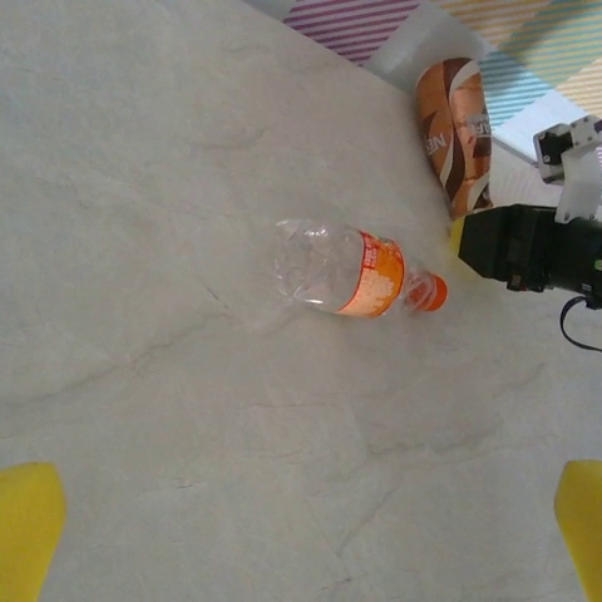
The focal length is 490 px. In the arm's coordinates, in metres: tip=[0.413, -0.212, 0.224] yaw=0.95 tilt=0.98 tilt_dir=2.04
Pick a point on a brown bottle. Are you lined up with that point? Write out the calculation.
Brown bottle: pixel (457, 127)
Spot straight below the gripper: (85, 493)
Offset right in the picture ~ 0.255 m
Offset up in the picture ~ 0.302 m
Picture right, in the arm's axes = (cos(yaw), sin(yaw)) = (cos(0.95), sin(0.95)) = (0.582, 0.813)
Picture up, in the arm's axes = (-sin(yaw), cos(yaw)) = (-0.813, 0.582)
Move = offset right * picture right + offset up * picture up = 0.255 * (0.582, 0.813) + 0.302 * (-0.813, 0.582) = (-0.097, 0.383) m
Target = tip + move = (0.413, -0.212) + (-0.097, 0.383) = (0.316, 0.171) m
Length of the move = sqrt((-0.097)**2 + 0.383**2) = 0.395 m
Lined up (within 0.02 m)? 0.395 >= 0.02, so no
